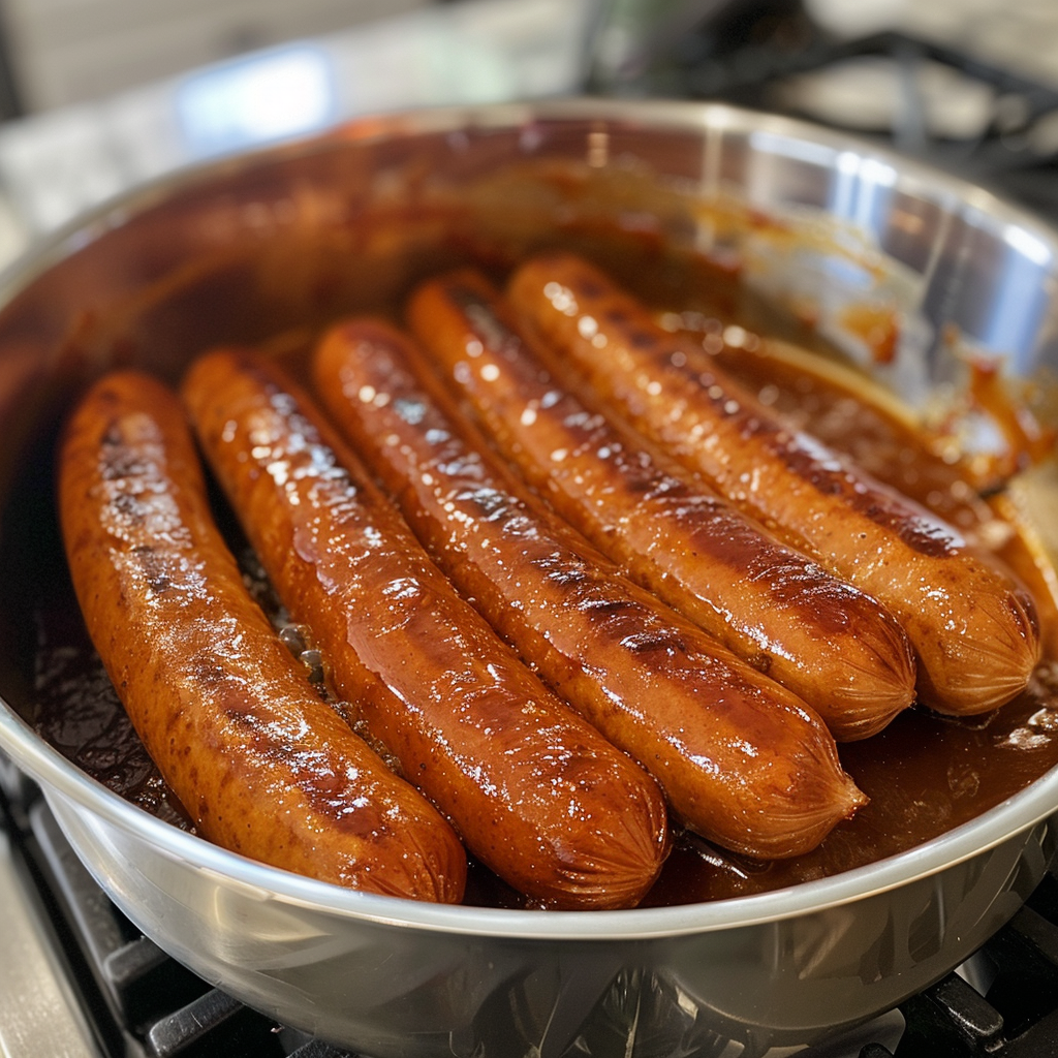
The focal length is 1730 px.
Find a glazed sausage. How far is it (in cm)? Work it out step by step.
Location: (425, 655)
Endpoints: (191, 367), (627, 905)
Apparent span = sqrt((627 - 191)^2 + (905 - 367)^2) = 692 px
Physical span: about 13.0 cm
Depth = focal length * physical span / apparent span = 1730 * 13.0 / 692 = 32.5 cm
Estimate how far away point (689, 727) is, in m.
0.310
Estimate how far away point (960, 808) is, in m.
0.330
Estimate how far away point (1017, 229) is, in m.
0.418
